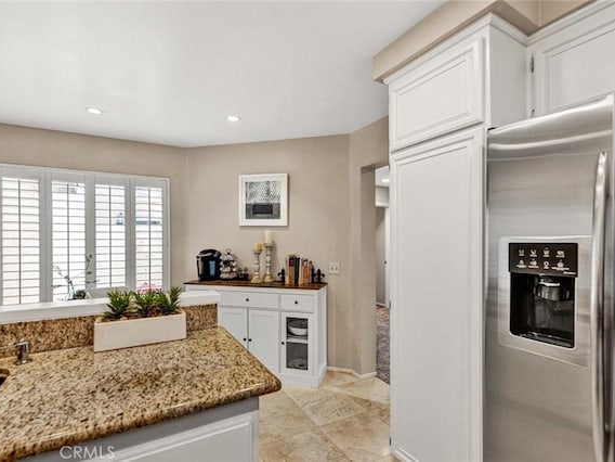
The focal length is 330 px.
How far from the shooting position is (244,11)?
1663 mm

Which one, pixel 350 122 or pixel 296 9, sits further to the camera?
pixel 350 122

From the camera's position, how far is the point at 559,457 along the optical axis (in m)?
1.13

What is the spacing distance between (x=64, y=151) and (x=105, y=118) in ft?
2.50

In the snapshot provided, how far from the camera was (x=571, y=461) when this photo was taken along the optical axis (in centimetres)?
109

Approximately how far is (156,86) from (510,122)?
237 cm

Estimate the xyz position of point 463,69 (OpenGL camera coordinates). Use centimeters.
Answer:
(74, 76, -155)

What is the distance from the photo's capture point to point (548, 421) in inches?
45.7

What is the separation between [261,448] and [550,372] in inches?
73.8

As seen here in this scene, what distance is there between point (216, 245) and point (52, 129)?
201 cm

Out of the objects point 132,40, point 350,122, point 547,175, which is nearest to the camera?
point 547,175

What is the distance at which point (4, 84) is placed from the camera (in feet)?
8.14

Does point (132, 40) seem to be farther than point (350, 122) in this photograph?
No

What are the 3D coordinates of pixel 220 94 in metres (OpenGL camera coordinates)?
(-0.69, 1.07, -2.65)

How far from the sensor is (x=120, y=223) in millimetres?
3811

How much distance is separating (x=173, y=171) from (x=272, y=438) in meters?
3.14

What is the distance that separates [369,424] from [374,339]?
1.03m

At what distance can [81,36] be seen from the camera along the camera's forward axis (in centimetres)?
189

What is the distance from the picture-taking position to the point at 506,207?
52.6 inches

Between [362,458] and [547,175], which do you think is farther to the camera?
[362,458]

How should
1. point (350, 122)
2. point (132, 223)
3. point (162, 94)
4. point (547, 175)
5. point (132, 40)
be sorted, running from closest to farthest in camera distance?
1. point (547, 175)
2. point (132, 40)
3. point (162, 94)
4. point (350, 122)
5. point (132, 223)

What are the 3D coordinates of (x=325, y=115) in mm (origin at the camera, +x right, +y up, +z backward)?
(166, 1049, -3015)

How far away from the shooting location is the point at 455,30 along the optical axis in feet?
5.08
